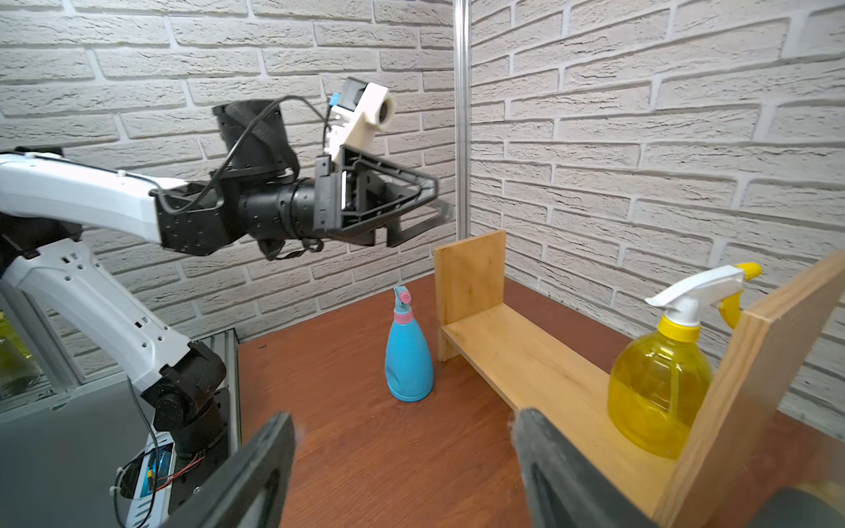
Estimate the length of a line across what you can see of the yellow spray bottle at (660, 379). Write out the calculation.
Actual size ≈ 19.5 cm
Endpoints: (633, 441), (709, 270)
Size in pixels = √((709 - 633)² + (441 - 270)²) = 187 px
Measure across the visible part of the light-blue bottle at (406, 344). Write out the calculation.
Actual size ≈ 6.5 cm
Endpoints: (387, 344), (427, 344)
Size in pixels = 427 - 387 = 40 px
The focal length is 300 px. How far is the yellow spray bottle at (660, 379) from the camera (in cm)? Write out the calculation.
Distance = focal length · actual size / size in pixels = 300 · 19.5 / 187 = 31.3 cm
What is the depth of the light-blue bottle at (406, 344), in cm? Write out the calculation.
Distance = focal length · actual size / size in pixels = 300 · 6.5 / 40 = 48.8 cm
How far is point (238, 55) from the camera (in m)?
0.62
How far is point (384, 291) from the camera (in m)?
0.85
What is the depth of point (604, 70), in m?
0.56
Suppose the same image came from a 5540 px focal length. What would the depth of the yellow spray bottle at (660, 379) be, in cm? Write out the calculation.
Distance = focal length · actual size / size in pixels = 5540 · 19.5 / 187 = 577.7 cm
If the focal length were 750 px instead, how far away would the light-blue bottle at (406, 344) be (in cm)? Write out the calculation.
Distance = focal length · actual size / size in pixels = 750 · 6.5 / 40 = 121.9 cm
